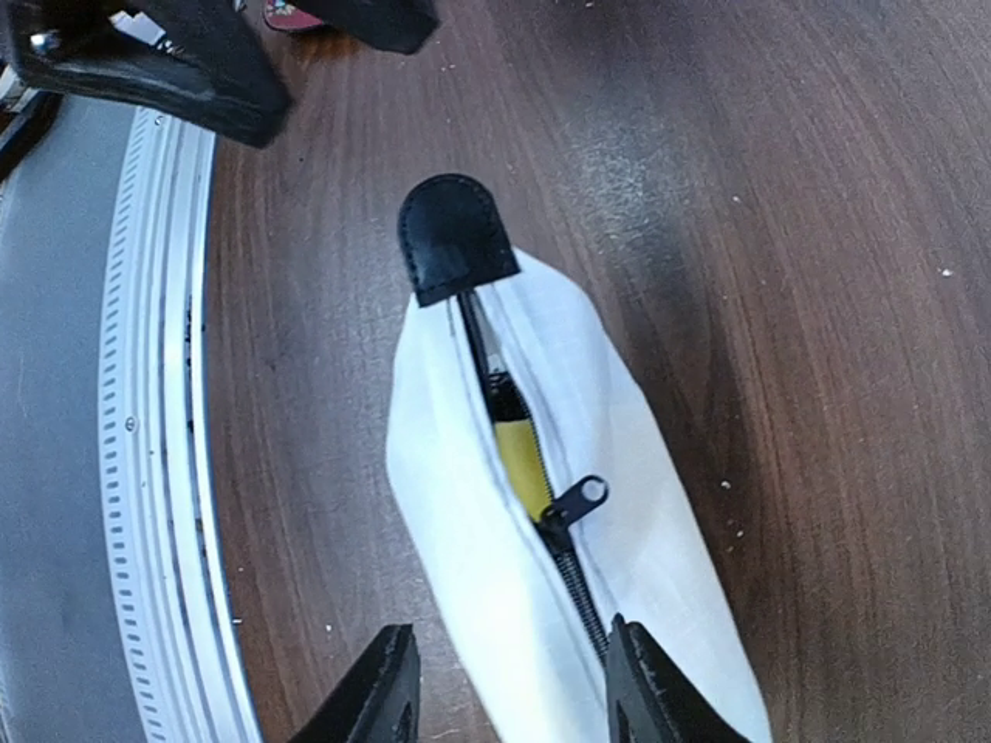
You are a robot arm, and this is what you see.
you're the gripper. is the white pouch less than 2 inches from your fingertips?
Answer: Yes
